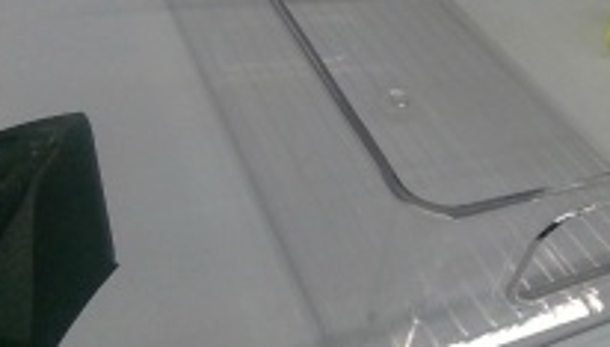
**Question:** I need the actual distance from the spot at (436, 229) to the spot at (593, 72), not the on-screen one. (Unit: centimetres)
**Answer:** 19.3 cm

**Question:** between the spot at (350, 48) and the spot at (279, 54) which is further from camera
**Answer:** the spot at (350, 48)

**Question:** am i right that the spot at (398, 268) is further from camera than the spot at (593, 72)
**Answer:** no

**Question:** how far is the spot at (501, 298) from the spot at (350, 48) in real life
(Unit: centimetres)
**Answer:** 18.1 cm

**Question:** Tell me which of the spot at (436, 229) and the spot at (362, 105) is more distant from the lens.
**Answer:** the spot at (362, 105)

